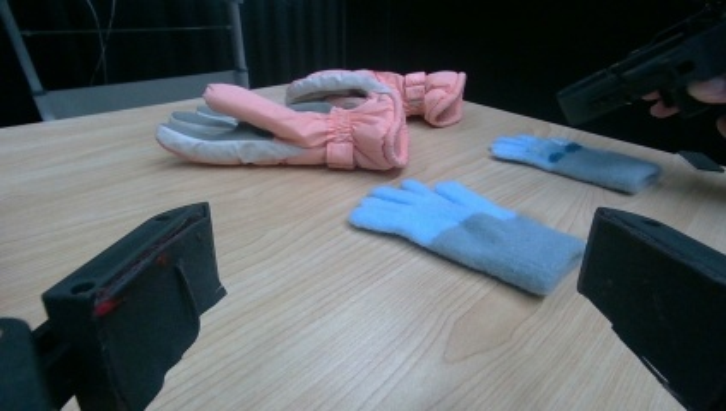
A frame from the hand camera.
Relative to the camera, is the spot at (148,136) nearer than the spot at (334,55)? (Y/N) Y
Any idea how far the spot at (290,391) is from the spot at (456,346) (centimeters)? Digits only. 7.2
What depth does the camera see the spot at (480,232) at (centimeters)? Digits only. 21.5
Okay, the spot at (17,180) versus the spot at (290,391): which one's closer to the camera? spot at (290,391)
